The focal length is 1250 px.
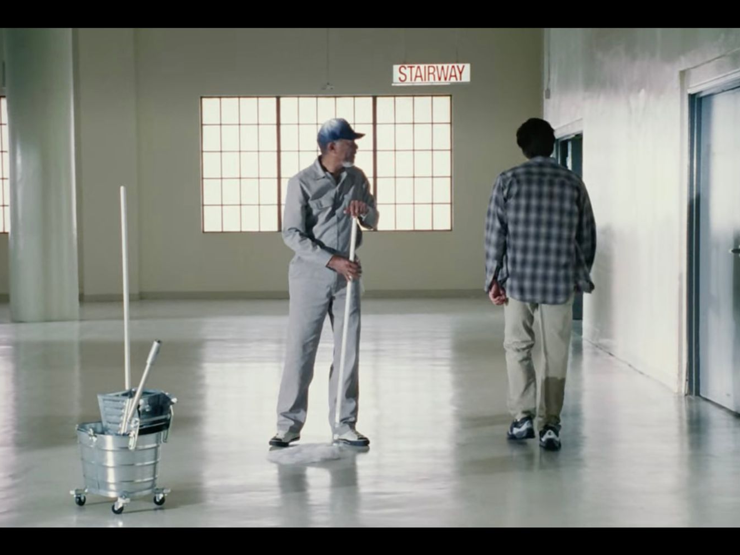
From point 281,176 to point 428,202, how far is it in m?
1.98

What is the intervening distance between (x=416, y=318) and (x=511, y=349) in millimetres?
7088

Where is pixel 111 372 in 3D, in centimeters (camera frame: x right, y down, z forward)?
(-188, 69, 907)

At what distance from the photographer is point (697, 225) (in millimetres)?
7596

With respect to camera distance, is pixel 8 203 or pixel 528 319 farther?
pixel 8 203

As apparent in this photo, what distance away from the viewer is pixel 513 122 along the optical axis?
1622 cm

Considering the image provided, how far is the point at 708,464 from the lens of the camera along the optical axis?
5.60 metres

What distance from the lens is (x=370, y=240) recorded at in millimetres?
16344

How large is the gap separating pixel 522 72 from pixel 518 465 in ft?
36.7

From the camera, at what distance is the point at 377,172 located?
16548 millimetres

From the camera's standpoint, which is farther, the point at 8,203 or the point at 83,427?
the point at 8,203

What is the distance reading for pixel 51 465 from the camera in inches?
224

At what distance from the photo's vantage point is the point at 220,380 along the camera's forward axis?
8.51 meters

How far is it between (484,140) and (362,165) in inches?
64.8

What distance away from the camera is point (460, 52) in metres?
16.2

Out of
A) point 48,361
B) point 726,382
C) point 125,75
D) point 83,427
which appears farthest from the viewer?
point 125,75

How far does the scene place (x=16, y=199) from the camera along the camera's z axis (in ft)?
42.9

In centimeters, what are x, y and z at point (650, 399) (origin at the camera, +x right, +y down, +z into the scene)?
(168, 73, 749)

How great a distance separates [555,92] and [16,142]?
561cm

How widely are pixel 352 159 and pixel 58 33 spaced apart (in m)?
7.82

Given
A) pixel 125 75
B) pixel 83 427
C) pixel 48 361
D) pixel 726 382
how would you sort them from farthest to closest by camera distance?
pixel 125 75 > pixel 48 361 > pixel 726 382 > pixel 83 427

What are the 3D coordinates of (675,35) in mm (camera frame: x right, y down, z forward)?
(1898, -1503, 7771)
